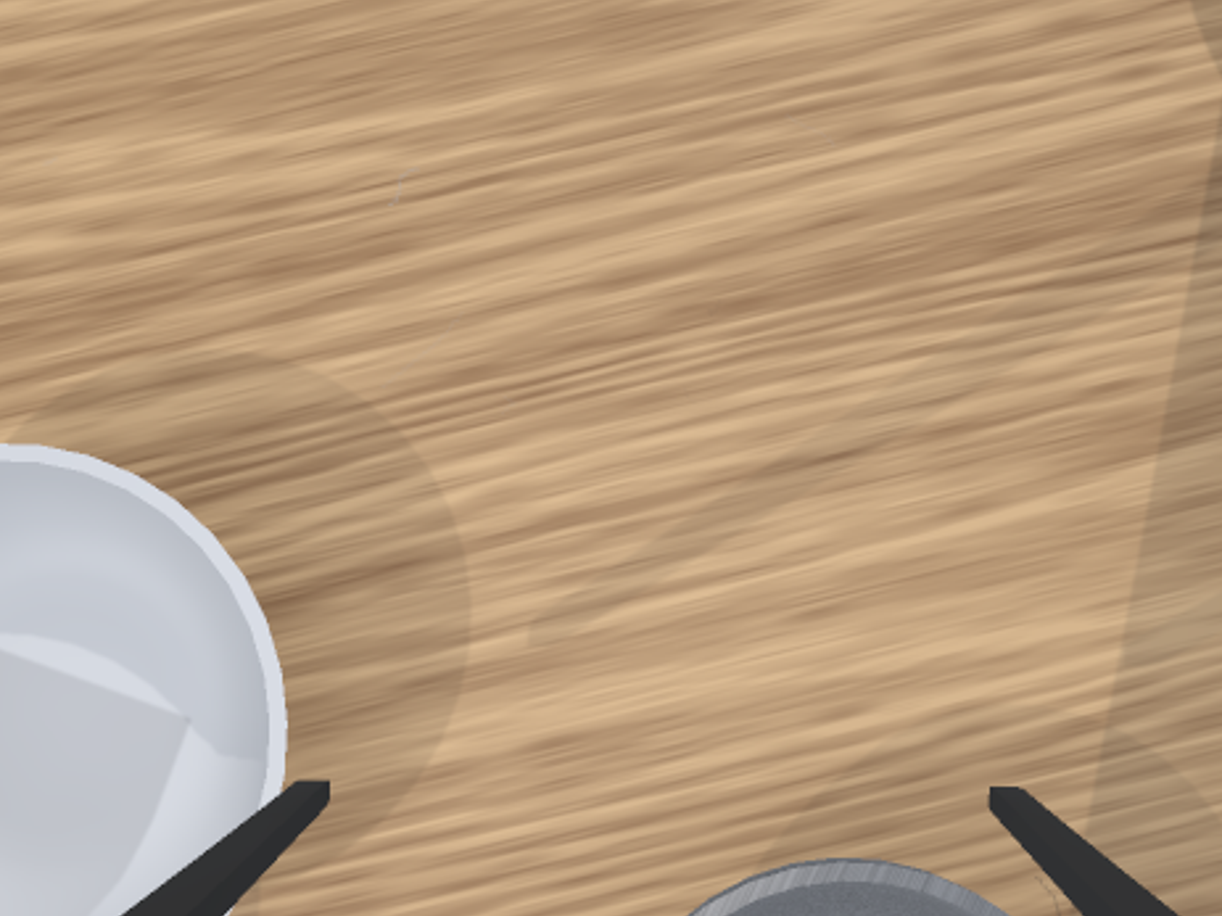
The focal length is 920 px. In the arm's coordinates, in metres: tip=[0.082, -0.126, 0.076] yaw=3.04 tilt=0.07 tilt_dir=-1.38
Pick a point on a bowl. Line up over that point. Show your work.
Bowl: pixel (27, 721)
Where the gripper would land: (664, 755)
Offset right in the picture ≈ -0.120 m
Offset up in the picture ≈ 0.006 m
Picture right, in the arm's axes = (cos(yaw), sin(yaw)) = (cos(3.04), sin(3.04)) = (-0.995, 0.101)
Picture up, in the arm's axes = (-sin(yaw), cos(yaw)) = (-0.101, -0.995)
Move = offset right · picture right + offset up · picture up = -0.120 · (-0.995, 0.101) + 0.006 · (-0.101, -0.995) = (0.119, -0.018) m
Goal = tip + move = (0.082, -0.126) + (0.119, -0.018) = (0.201, -0.144) m
Length of the move = √(0.119² + (-0.018)²) = 0.120 m
Lined up to begin with (within 0.02 m)? 0.120 ≥ 0.02, so no
